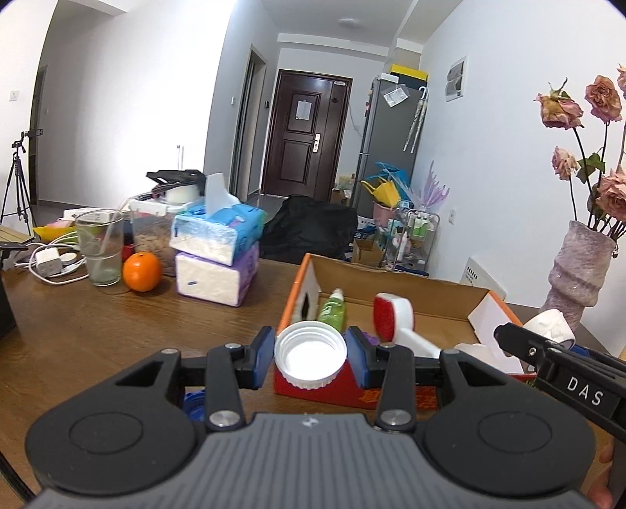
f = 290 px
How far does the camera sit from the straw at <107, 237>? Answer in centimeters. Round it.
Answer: 37 centimeters
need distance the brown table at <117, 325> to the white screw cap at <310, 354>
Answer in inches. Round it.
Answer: 12 inches
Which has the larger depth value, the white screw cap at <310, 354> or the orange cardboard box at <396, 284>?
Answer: The orange cardboard box
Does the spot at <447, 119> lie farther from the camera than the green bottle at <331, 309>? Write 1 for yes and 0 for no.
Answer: 1
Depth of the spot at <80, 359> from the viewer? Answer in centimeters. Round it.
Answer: 25 centimeters
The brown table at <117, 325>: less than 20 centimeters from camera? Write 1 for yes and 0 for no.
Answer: 0
